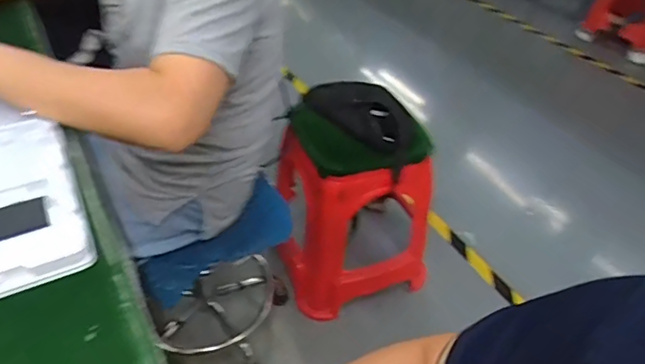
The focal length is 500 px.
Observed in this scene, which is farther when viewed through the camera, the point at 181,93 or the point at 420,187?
the point at 420,187

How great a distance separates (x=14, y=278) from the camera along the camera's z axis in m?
0.386

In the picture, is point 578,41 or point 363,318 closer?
point 363,318

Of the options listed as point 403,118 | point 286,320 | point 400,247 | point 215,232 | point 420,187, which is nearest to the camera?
point 215,232

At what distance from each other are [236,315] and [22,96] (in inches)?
30.29

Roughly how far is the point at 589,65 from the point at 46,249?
84.04 inches

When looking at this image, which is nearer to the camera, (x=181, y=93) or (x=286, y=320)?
(x=181, y=93)

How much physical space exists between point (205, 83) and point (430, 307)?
898mm

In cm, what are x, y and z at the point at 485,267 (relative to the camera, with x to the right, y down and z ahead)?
(42.1, 22.1, 129.9)

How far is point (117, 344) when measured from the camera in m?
0.362

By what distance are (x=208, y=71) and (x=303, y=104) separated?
0.531 meters

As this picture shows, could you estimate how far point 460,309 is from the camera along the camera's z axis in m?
1.275

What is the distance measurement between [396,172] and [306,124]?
0.218 meters

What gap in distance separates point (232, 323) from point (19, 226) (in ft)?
2.556

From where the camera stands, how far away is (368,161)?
998 mm

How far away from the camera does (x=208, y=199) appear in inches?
32.67

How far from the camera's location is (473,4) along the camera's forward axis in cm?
216.7

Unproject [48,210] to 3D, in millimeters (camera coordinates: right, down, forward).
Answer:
(-242, 25, 443)

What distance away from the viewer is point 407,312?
48.50 inches

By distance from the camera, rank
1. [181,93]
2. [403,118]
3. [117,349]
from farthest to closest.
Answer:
[403,118], [181,93], [117,349]

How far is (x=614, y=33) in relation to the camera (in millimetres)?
1769

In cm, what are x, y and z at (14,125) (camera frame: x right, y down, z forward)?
(-32.2, -5.9, 52.5)

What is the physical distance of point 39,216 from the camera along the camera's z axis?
17.24 inches
